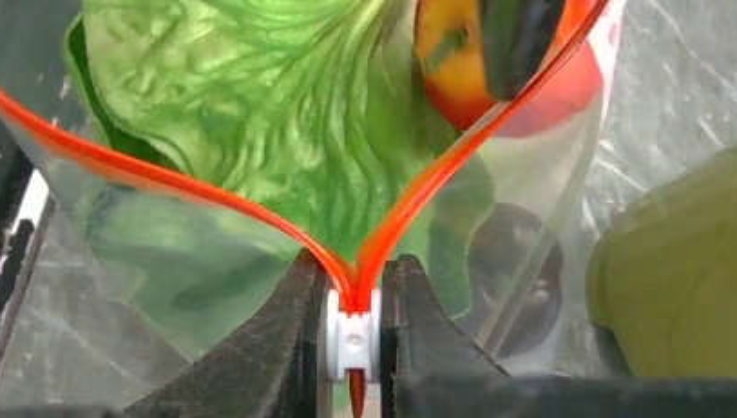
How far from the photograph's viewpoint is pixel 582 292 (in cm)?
44.4

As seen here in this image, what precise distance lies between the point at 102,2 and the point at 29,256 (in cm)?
18.0

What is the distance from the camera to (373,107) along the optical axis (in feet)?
0.647

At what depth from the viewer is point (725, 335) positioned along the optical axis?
344 millimetres

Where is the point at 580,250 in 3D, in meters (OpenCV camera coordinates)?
(0.122, 0.024, 0.451)

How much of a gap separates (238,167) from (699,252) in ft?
0.821

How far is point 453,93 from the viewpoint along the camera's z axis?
0.630 feet

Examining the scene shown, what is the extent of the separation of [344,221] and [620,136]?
0.347 m

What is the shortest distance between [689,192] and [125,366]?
0.272 m

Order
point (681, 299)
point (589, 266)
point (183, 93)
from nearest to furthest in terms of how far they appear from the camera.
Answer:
point (183, 93) → point (681, 299) → point (589, 266)

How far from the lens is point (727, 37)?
1.832ft

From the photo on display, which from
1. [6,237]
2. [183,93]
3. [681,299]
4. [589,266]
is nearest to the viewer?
[183,93]

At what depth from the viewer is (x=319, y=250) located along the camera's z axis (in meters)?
0.144

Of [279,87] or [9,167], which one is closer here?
[279,87]

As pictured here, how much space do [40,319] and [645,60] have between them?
0.399 metres

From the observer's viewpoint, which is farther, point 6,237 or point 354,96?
point 6,237

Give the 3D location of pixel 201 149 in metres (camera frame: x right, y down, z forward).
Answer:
(-0.038, -0.014, 0.183)

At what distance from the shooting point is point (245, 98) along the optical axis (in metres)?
0.189

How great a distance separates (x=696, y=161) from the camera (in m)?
0.510

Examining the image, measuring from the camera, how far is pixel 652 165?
49.4cm

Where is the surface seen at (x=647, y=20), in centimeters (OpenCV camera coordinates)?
(19.3, -13.0, 53.0)

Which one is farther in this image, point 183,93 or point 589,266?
point 589,266

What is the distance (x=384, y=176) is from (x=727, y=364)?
0.236 meters
